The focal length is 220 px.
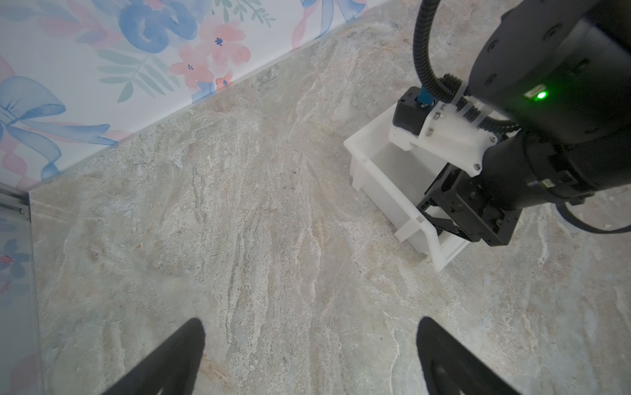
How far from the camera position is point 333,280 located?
0.292 meters

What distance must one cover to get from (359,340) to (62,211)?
1.638ft

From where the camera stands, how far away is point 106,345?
11.38 inches

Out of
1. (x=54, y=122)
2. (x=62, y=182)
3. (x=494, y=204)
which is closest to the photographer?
(x=494, y=204)

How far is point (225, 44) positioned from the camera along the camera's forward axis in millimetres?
393

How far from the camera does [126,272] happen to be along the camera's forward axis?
31.9 cm

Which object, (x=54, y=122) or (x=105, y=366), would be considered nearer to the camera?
(x=105, y=366)

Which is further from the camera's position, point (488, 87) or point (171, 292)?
point (171, 292)

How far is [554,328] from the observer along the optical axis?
0.254m

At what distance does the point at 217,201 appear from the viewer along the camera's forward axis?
0.343 metres

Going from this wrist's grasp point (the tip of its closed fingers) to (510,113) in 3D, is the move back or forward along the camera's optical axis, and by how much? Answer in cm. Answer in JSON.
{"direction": "forward", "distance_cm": 3.3}

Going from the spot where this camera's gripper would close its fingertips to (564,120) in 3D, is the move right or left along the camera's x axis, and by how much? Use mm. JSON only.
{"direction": "right", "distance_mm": 135}

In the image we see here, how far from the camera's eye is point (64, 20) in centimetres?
28.1

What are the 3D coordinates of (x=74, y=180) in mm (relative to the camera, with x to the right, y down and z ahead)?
(-413, -29, 382)

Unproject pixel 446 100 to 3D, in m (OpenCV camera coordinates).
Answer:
(0.111, -0.076, 0.182)

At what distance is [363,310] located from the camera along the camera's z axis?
0.910ft

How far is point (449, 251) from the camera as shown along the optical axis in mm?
256

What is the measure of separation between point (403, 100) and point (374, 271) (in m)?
0.195

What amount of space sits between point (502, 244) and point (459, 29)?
414mm

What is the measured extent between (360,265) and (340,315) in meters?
0.063

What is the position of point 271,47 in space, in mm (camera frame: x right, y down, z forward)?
(-79, -277, 434)

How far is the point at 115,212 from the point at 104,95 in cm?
17.7

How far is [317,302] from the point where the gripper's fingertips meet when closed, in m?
0.204

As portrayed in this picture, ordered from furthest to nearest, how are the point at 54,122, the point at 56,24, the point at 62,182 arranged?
the point at 62,182
the point at 54,122
the point at 56,24

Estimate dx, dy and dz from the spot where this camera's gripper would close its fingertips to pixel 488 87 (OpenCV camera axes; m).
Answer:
(0.105, -0.112, 0.037)

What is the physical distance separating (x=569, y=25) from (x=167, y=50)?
1.507ft

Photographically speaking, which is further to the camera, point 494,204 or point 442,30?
point 442,30
